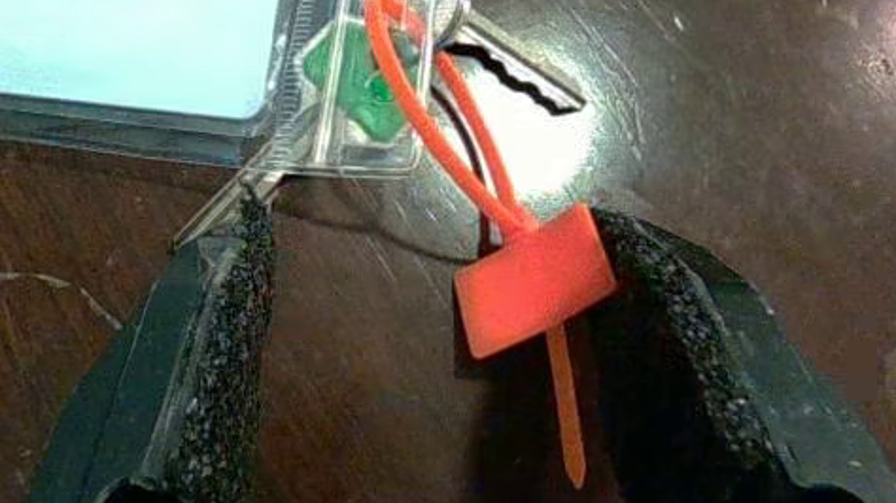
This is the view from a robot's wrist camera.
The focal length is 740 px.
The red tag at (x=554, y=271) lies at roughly 10.4 centimetres from the camera.
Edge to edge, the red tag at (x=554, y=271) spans 1.4 centimetres.
